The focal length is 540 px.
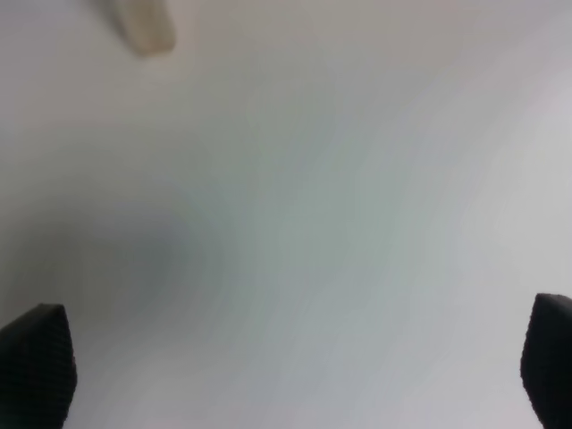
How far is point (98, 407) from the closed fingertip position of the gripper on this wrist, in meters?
0.298

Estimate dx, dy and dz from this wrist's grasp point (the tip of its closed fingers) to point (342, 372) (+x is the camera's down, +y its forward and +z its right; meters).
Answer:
(0.083, 0.274, 0.037)

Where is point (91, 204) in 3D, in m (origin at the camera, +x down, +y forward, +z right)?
(-0.009, 0.431, -0.155)

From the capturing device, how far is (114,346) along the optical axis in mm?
388

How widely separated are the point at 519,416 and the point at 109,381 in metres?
0.293

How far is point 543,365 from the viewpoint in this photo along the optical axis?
4.52 inches

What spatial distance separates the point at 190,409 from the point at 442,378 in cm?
18.2

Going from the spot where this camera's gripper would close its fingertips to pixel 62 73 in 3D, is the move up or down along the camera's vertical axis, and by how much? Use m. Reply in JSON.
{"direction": "up", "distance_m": 0.154}

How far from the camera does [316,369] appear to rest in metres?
0.393

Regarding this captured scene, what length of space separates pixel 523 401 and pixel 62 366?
38.0 centimetres

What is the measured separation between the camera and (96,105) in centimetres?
47.1

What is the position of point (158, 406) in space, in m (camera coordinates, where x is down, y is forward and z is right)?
(0.130, 0.373, -0.088)

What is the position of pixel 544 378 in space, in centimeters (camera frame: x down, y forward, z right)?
(3.4, 11.4, 5.3)

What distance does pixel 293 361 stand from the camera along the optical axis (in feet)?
1.291

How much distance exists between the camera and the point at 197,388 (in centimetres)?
38.1

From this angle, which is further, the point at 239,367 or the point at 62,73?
the point at 62,73

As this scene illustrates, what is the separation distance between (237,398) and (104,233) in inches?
6.34

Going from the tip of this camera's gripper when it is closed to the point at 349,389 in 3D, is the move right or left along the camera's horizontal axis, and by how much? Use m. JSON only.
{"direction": "right", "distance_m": 0.041}

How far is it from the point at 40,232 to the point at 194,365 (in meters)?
0.156

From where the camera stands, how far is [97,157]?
44.9 cm

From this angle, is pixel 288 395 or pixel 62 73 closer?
pixel 288 395

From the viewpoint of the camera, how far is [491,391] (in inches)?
15.89

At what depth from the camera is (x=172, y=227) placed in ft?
1.413

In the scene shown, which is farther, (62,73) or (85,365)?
(62,73)
